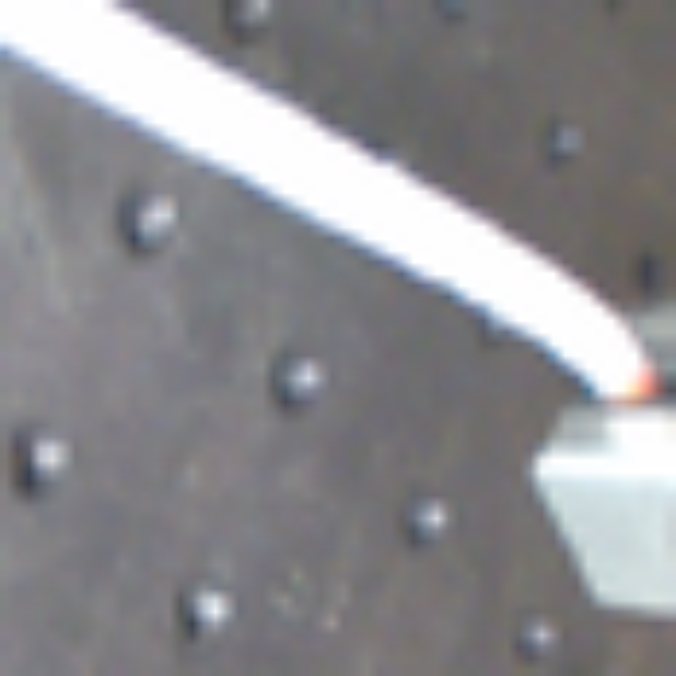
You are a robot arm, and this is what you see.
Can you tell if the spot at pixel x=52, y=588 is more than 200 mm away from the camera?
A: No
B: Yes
A
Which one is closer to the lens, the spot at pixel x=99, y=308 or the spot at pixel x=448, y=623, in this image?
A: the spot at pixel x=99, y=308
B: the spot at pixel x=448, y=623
A
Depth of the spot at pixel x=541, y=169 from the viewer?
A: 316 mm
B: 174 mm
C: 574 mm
B
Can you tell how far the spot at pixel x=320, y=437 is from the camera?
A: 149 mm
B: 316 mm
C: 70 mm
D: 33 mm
A
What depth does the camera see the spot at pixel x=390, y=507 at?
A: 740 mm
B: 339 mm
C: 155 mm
C
